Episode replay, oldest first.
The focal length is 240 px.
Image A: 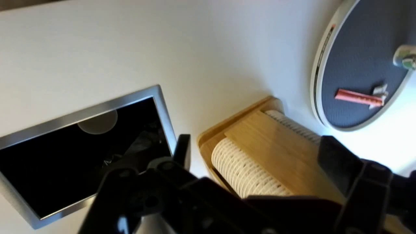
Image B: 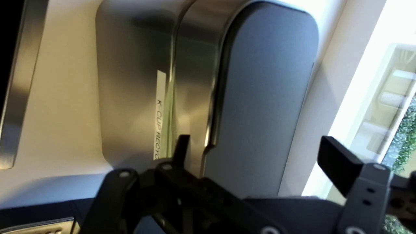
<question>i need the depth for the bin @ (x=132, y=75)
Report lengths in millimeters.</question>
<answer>230 millimetres</answer>
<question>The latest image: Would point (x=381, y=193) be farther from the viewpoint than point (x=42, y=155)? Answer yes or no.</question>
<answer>no</answer>
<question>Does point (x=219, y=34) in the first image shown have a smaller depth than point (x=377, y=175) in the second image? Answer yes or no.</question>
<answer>no</answer>
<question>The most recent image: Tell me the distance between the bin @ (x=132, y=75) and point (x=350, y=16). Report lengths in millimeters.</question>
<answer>712 millimetres</answer>
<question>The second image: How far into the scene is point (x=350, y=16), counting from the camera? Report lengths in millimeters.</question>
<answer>691 millimetres</answer>
